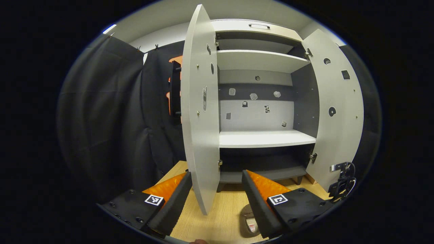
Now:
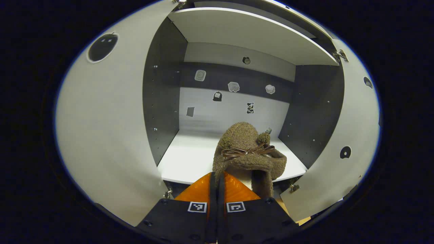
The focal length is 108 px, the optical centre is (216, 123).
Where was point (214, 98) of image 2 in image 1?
[243, 105]
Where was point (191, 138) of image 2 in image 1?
[231, 133]
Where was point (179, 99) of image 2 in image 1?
[220, 108]
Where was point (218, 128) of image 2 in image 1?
[249, 125]
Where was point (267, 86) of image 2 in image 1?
[274, 92]
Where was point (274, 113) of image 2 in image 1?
[284, 110]
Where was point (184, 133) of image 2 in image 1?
[226, 130]
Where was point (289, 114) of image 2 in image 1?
[295, 109]
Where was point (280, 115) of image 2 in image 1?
[290, 111]
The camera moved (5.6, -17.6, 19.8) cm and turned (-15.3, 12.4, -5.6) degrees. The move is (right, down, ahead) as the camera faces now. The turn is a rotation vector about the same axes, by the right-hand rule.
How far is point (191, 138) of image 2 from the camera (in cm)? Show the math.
Same point in image 1: (231, 133)
Lens distortion: small
Without the rotation = (231, 133) rotated by (15.3, -12.4, 5.6) degrees = (208, 104)
Parallax in y = 104 - 138 = -34 px
Pixels from centre = 104 - 123 = -19 px
Depth = (focal length * move down - pixels from centre * move ahead) / parallax = (108 * (-17.6) - (-19) * 19.8) / (-34) = (-1900.8 - (-376.2)) / (-34) = -1524.6 / (-34) = 44.8 cm
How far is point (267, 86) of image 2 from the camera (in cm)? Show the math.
Same point in image 1: (274, 92)
Lens distortion: too large to triangulate
Depth ~ 40.9 cm
